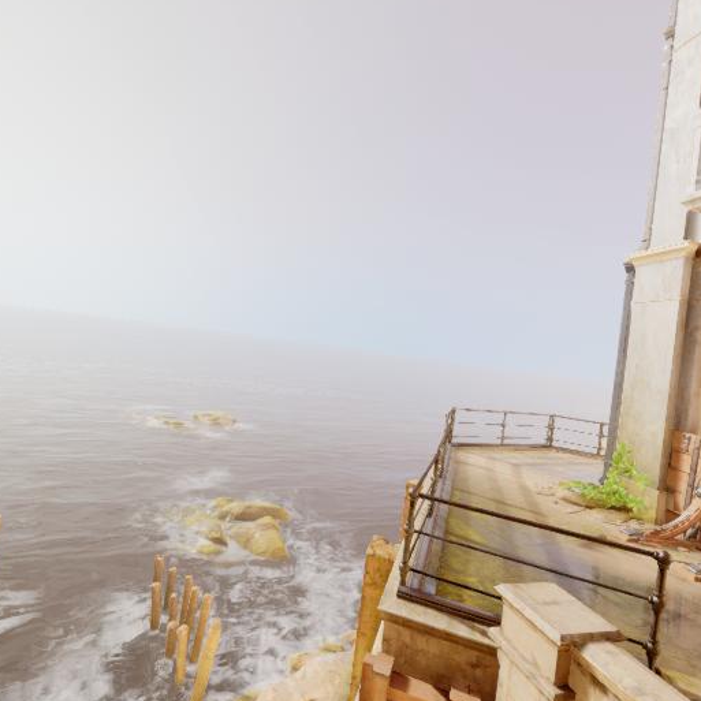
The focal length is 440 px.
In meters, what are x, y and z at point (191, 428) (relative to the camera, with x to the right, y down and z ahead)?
(-16.18, 7.79, 43.35)

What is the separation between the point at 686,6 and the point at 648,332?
6120 millimetres

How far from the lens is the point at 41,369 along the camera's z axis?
72496 millimetres

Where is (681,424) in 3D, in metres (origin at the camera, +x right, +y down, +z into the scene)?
(5.45, 1.20, 7.79)

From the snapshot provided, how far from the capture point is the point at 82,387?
2416 inches

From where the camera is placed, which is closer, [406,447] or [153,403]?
[406,447]

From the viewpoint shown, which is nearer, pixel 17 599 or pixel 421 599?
pixel 421 599

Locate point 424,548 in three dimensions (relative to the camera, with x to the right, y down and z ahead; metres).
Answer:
(0.82, 2.28, 5.24)

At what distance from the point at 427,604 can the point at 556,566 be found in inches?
91.8

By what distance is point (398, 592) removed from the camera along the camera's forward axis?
4.26 m

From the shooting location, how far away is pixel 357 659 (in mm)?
5786

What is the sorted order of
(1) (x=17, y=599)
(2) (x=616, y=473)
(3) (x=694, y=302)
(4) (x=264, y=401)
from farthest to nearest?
(4) (x=264, y=401) > (1) (x=17, y=599) > (2) (x=616, y=473) > (3) (x=694, y=302)

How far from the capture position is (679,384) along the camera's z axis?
7883 millimetres

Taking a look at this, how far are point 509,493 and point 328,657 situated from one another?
24.6 feet

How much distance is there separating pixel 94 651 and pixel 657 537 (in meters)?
16.7

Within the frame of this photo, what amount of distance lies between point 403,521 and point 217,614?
12107 mm

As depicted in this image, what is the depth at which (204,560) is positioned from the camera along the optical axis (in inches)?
778

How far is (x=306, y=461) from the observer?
40.8 m

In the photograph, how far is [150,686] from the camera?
13475mm

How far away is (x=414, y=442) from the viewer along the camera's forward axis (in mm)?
56837

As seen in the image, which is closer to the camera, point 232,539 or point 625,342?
point 625,342

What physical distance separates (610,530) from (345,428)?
173ft

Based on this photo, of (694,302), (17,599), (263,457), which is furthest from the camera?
(263,457)
